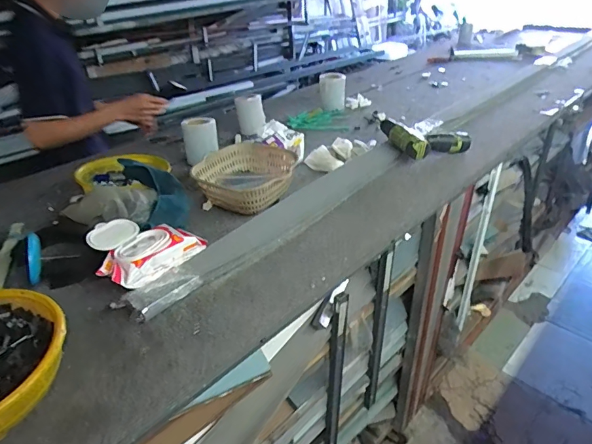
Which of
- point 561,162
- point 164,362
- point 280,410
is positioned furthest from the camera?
point 561,162

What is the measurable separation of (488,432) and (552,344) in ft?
1.972

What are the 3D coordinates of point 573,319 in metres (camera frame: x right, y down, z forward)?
(1.306, 0.460, 2.033)

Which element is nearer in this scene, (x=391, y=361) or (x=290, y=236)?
(x=290, y=236)

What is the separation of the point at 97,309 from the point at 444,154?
86.6 cm

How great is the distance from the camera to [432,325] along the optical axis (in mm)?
1270

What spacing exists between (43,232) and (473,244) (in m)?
1.206

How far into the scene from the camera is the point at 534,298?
215.7 cm

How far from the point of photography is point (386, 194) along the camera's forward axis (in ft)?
3.072

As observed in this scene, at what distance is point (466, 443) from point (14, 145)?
183.0 centimetres

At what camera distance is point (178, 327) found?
0.625 meters

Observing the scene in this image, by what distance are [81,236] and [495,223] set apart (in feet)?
4.369

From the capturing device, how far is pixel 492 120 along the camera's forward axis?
51.40 inches

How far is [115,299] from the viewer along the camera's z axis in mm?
657

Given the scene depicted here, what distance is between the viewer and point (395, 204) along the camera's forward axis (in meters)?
0.900

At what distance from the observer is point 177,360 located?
0.575 m

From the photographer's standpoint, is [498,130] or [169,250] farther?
[498,130]

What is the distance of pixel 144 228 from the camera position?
0.775 meters

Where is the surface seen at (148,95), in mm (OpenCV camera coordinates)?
(-415, -356, 1216)

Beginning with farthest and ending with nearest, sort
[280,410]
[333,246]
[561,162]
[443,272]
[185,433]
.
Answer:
[561,162] → [443,272] → [280,410] → [333,246] → [185,433]

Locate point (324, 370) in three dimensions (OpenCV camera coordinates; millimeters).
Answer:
(62, 320, 934)

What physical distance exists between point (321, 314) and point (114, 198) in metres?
0.443
